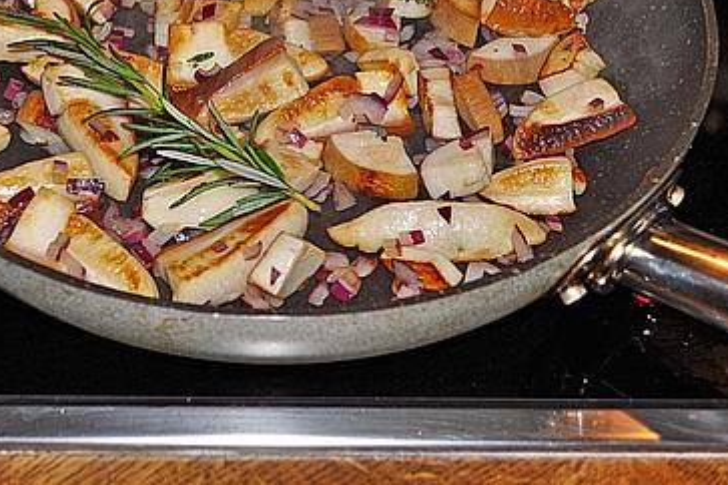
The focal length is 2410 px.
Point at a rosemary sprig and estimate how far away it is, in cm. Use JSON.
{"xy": [163, 121], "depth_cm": 75.4}
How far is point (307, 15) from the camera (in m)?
0.825
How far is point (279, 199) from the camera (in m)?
0.727
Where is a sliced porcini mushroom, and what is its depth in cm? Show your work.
Location: (440, 229)
Edge pixels: (327, 229), (546, 231)
Size in pixels = sqrt((546 - 327)^2 + (231 - 229)^2) = 219 px
Actual size: about 6.6 cm
Distance = focal length * actual size / size in pixels = 2410 * 6.6 / 219 = 72.6 cm
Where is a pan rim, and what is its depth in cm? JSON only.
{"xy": [349, 309], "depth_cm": 65.2}
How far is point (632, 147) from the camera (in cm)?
77.1
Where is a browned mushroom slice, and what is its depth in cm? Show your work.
Location: (247, 85)
Edge pixels: (179, 107), (297, 67)
Size in pixels = sqrt((297 - 179)^2 + (107 - 67)^2) = 125 px
Actual size: about 4.0 cm
Distance = focal length * actual size / size in pixels = 2410 * 4.0 / 125 = 77.1 cm
